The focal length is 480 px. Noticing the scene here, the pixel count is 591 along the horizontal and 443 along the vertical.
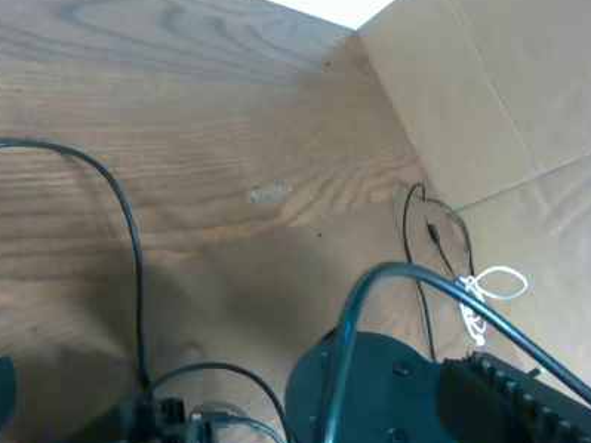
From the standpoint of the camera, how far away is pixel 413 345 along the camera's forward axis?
0.655 metres

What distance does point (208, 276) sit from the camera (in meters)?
0.422

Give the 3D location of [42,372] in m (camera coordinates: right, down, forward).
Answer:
(-0.157, 0.094, 0.281)

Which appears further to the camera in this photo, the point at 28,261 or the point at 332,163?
the point at 332,163

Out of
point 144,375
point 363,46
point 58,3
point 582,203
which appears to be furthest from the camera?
point 363,46

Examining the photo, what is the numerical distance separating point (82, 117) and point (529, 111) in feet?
2.451

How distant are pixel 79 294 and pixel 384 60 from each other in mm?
820

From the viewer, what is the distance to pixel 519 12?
0.841 meters

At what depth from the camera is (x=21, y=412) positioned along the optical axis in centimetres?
26.4

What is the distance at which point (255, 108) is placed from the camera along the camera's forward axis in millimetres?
590

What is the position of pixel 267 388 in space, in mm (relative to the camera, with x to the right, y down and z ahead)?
(-26, 145, 421)

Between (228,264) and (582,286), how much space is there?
0.675 m

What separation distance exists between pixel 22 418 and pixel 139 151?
23.4 centimetres

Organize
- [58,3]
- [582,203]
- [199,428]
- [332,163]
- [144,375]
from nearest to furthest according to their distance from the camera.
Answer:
[199,428]
[144,375]
[58,3]
[332,163]
[582,203]

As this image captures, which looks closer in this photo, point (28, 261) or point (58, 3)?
point (28, 261)

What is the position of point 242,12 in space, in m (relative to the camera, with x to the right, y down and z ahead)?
(-0.076, -0.294, 0.664)

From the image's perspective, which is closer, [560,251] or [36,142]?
[36,142]

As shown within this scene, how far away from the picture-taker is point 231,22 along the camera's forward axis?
2.063 ft

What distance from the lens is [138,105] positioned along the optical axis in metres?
0.436

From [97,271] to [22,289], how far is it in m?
0.056

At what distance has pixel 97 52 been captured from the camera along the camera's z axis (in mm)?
421

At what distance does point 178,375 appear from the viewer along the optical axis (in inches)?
14.09

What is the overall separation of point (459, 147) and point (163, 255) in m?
0.692
